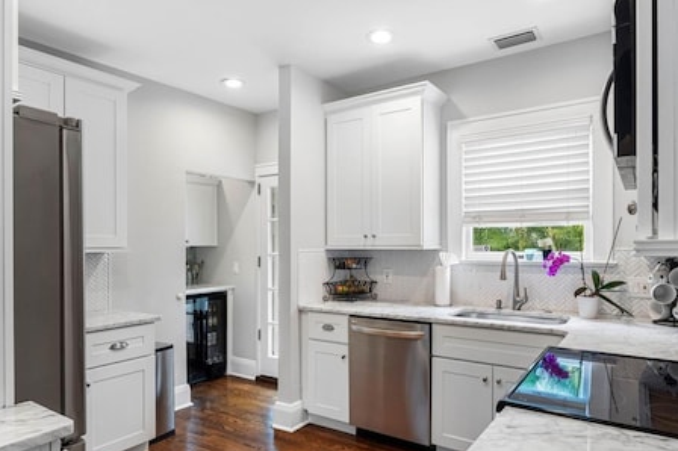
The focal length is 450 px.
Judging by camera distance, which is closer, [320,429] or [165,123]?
[320,429]

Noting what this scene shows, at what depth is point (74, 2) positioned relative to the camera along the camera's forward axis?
2.60m

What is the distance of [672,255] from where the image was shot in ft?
2.20

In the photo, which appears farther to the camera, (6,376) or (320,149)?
(320,149)

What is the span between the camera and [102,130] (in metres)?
3.14

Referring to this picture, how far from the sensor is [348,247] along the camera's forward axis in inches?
140

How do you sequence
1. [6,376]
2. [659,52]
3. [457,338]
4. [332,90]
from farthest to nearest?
1. [332,90]
2. [457,338]
3. [6,376]
4. [659,52]

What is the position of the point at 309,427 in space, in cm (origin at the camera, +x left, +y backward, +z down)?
(21, -336, 150)

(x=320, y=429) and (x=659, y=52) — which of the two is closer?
(x=659, y=52)

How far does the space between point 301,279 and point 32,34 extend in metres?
2.34

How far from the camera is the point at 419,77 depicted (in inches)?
141

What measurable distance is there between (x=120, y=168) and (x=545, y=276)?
2968mm

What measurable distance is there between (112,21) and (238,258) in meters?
2.62

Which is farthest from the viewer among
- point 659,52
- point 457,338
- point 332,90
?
point 332,90

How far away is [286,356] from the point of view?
341 cm

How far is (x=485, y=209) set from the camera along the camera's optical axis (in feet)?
10.7

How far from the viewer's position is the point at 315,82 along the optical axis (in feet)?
12.0

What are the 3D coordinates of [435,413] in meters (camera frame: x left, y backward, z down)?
(-0.61, -2.79, 1.18)

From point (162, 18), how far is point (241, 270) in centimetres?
270

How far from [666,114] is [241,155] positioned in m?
4.29

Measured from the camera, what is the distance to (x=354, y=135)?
11.6ft

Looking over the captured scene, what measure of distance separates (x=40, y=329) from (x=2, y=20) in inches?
41.8

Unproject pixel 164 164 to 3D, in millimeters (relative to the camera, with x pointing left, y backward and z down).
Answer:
(1449, -3921, -510)
